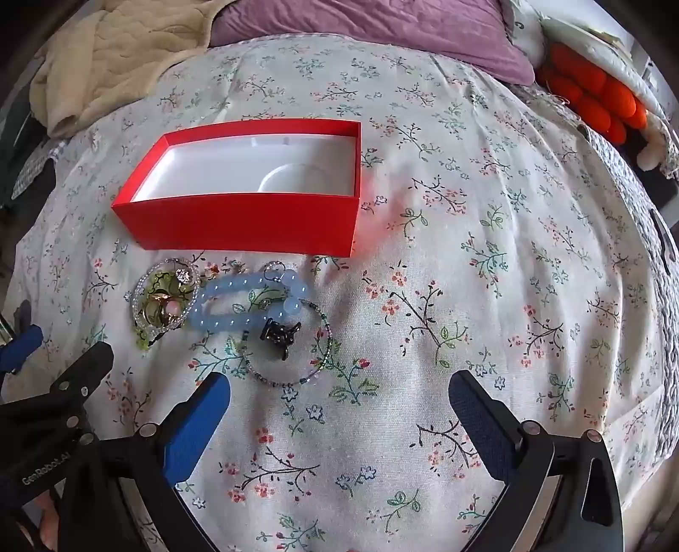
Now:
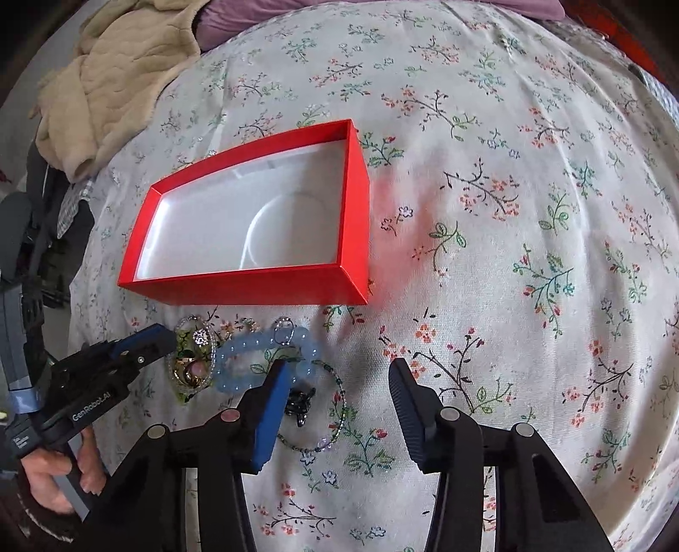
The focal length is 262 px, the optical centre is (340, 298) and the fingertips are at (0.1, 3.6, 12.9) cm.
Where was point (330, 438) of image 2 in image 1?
[314, 370]
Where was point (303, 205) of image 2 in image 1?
[312, 174]
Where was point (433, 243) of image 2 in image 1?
[403, 220]
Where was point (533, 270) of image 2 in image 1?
[476, 250]
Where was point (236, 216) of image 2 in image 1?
[248, 171]
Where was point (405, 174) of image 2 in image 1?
[382, 175]
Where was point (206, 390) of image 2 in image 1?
[176, 331]
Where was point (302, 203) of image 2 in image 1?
[311, 172]
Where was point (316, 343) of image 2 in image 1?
[304, 284]
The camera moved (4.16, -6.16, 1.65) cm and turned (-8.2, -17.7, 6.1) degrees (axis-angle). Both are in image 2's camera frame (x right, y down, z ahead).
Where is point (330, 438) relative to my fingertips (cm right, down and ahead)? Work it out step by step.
In image 1: (314, 370)
Lens distortion: too large to triangulate
Estimated depth ≈ 14.0 cm
Right of the camera ≈ -0.6 cm
Down from the camera ≈ 8.3 cm
Offset = (right, down, depth) - fingertips = (-0.6, 8.3, 14.0) - (0.1, 3.6, 12.9) = (-0.7, 4.7, 1.1) cm
Is that point where the fingertips would close? no
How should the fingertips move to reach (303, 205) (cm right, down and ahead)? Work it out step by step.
In image 1: (312, 174)
Lens distortion: too large to triangulate
Estimated depth ≈ 14.0 cm
Right of the camera ≈ -2.1 cm
Down from the camera ≈ -5.2 cm
Offset = (right, down, depth) - fingertips = (-2.1, -5.2, 14.0) - (0.1, 3.6, 12.9) = (-2.2, -8.8, 1.1) cm
Is that point where the fingertips would close? no
